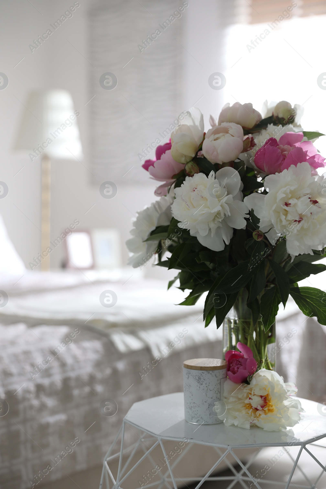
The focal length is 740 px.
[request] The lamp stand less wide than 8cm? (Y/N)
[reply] Y
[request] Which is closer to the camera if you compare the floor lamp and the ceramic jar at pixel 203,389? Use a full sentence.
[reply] Between the floor lamp and the ceramic jar at pixel 203,389, the one that comes first in depth is the ceramic jar.
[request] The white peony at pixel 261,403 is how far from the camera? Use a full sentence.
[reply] The white peony at pixel 261,403 has a depth from the camera of 128cm.
